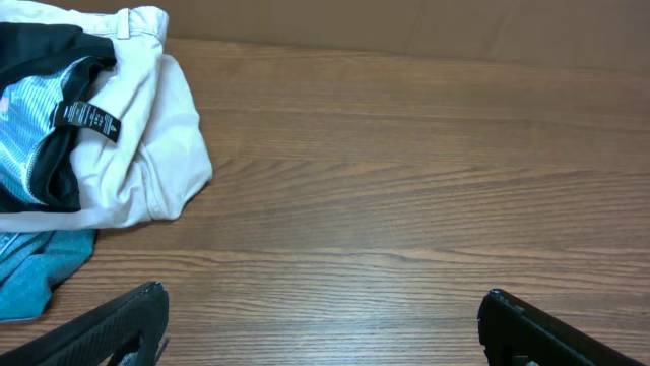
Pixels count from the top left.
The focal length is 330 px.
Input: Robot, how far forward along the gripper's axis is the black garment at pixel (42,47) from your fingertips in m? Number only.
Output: 0.260
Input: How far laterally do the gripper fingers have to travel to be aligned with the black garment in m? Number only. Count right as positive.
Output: -0.266
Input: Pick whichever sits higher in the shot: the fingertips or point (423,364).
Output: the fingertips
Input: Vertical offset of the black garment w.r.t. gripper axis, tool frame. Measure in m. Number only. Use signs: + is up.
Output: 0.052
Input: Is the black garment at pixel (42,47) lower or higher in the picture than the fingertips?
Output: higher
